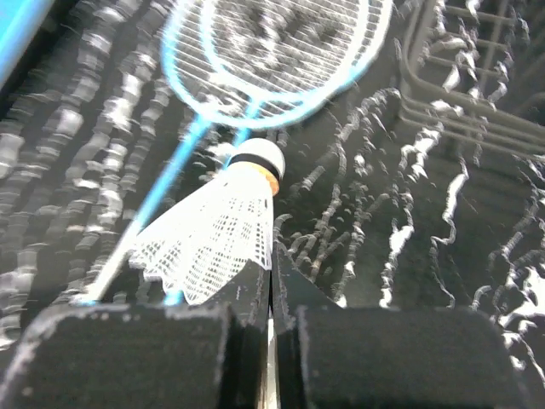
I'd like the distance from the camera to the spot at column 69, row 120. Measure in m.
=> It's roughly 0.355 m from the lens.
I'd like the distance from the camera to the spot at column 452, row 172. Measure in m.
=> It's roughly 0.314 m from the lens.
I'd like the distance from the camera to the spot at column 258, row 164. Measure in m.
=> It's roughly 0.148 m from the lens.
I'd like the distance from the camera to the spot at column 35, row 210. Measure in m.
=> It's roughly 0.338 m from the lens.
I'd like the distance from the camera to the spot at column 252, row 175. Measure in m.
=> It's roughly 0.146 m from the lens.
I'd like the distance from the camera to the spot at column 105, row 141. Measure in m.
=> It's roughly 0.347 m from the lens.
